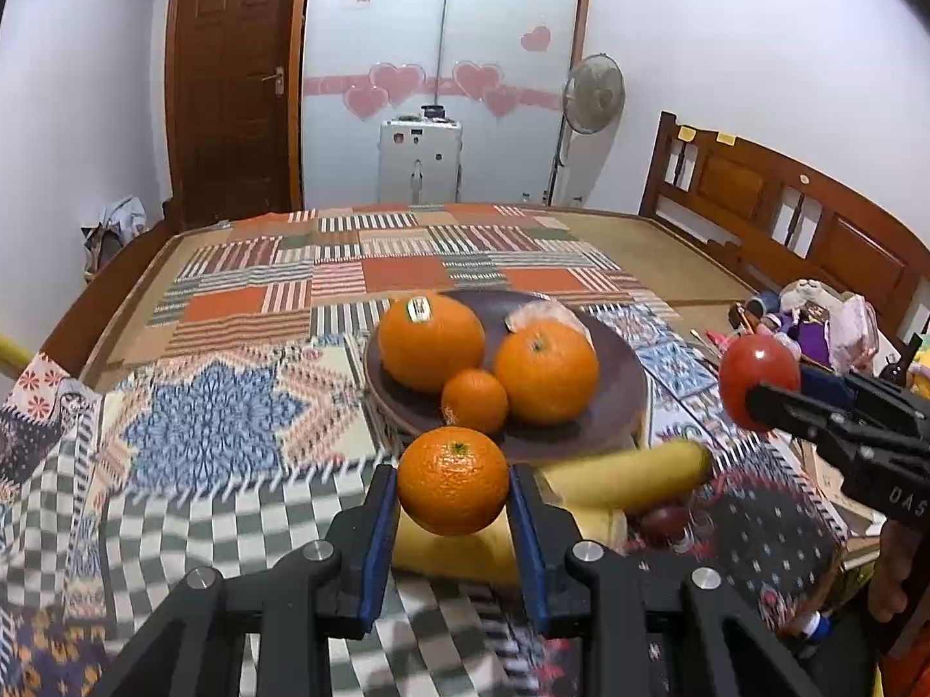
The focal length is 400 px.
Prompt: Grasp planning: width of the small orange near 452,476, in metres? Just the number.
Response: 0.032

Prompt: Looking at this photo, what's the depth of the sticker near 420,312, in metres? Just the number.
Response: 0.225

Prompt: What's the z-distance of the dark plate from the camera, in metres? Just the number.
Response: 0.243

